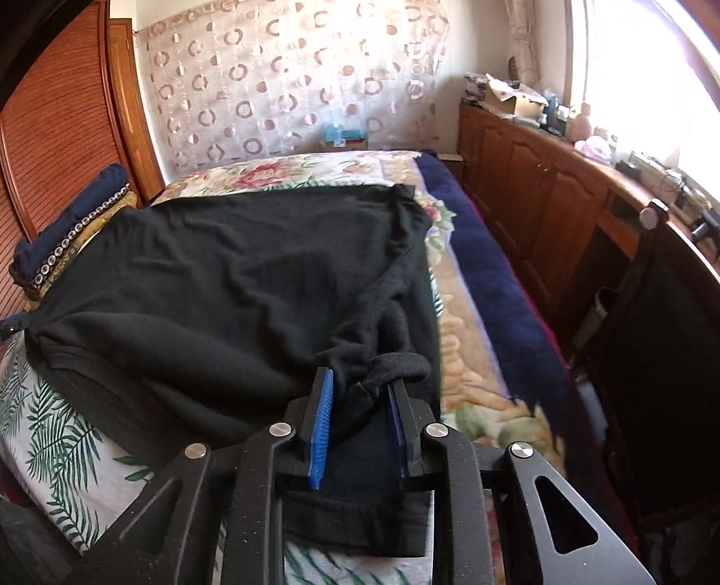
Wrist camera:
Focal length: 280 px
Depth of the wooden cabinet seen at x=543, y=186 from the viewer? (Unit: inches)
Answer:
40.1 in.
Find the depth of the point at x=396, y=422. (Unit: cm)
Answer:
8.4 cm.
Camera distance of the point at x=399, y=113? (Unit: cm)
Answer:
170.0 cm.
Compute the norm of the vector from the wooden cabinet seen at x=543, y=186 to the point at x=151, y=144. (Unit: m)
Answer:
2.660 m.
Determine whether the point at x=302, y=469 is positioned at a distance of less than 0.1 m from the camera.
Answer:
Yes.
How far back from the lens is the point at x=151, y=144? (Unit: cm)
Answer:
159.1 cm.
